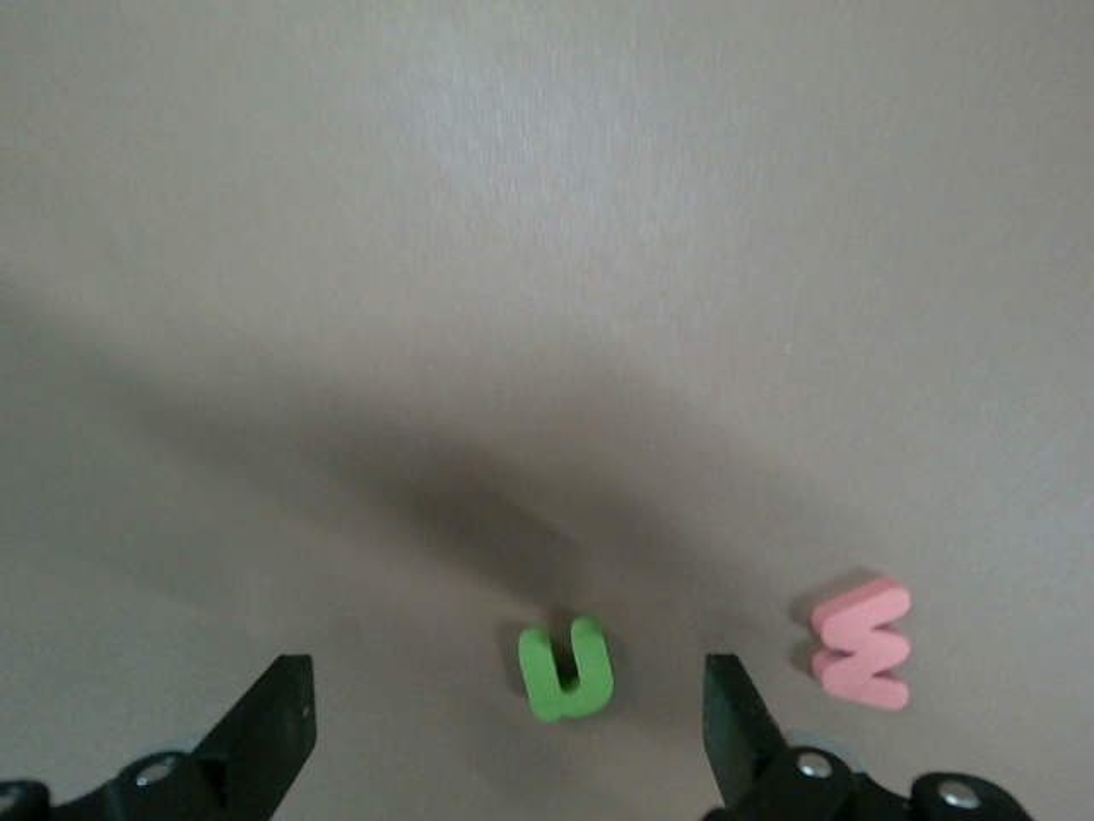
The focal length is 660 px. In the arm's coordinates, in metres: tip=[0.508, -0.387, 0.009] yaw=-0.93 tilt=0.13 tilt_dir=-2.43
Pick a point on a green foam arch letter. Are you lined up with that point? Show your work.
Green foam arch letter: pixel (592, 688)
Spot straight below the gripper: (514, 629)
Error right in the image: about 0.021 m
Error up in the image: about -0.014 m
Image right, in the arm's axes = (cos(yaw), sin(yaw)) = (cos(-0.93), sin(-0.93)) = (0.598, -0.802)
Image up, in the arm's axes = (-sin(yaw), cos(yaw)) = (0.802, 0.598)
Move = error right * image right + error up * image up = 0.021 * (0.598, -0.802) + (-0.014) * (0.802, 0.598) = (0.001, -0.025) m
Target = tip + move = (0.508, -0.387) + (0.001, -0.025) = (0.509, -0.412) m
Distance to move = sqrt(0.001^2 + (-0.025)^2) = 0.025 m
Lined up (within 0.02 m)? 0.025 >= 0.02, so no
